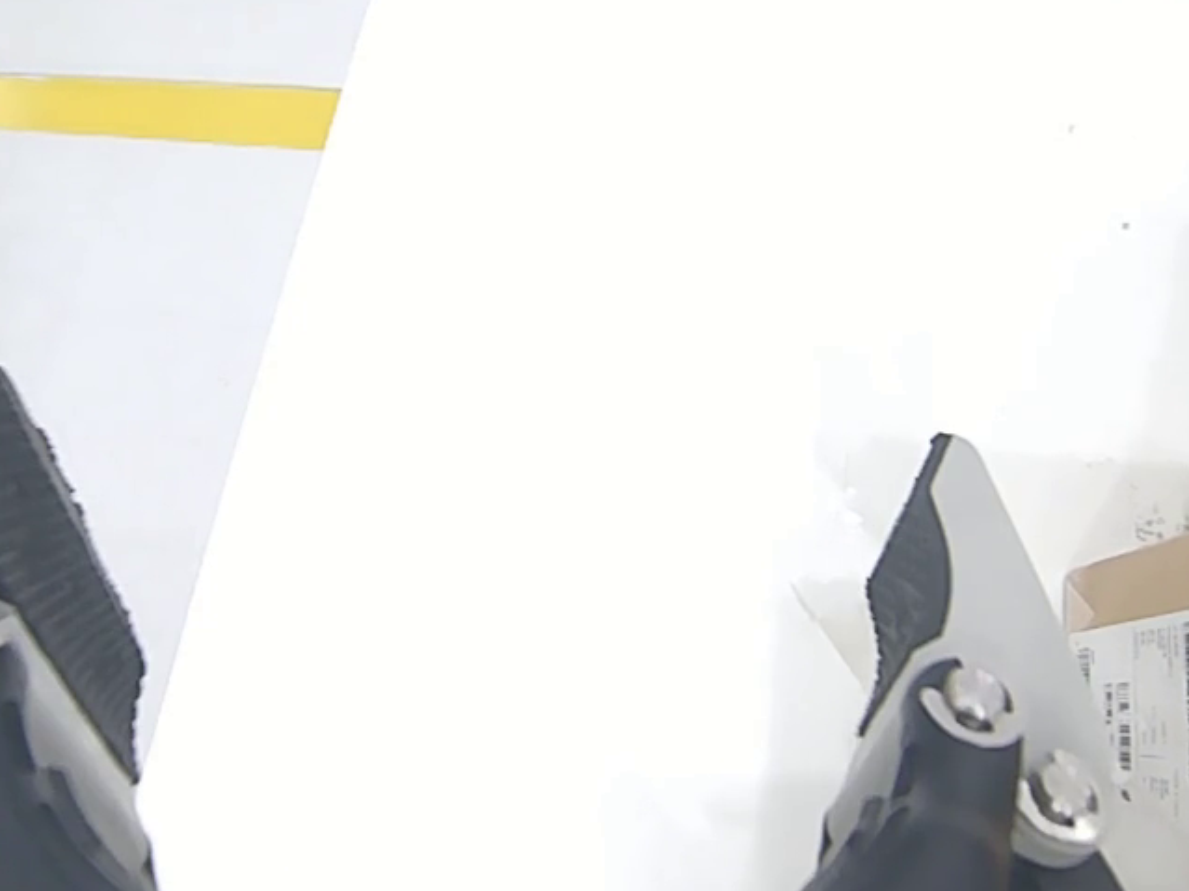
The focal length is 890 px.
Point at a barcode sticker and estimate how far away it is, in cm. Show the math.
Location: (1139, 674)
Edges: (1139, 620), (1145, 804)
Span in pixels = sqrt((1145 - 1139)**2 + (804 - 620)**2) = 184 px
Real span ~ 5.7 cm
Depth = focal length * real span / span in pixels = 890 * 5.7 / 184 = 27.6 cm
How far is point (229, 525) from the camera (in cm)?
42.2
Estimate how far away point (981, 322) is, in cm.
39.3
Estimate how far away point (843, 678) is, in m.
0.36
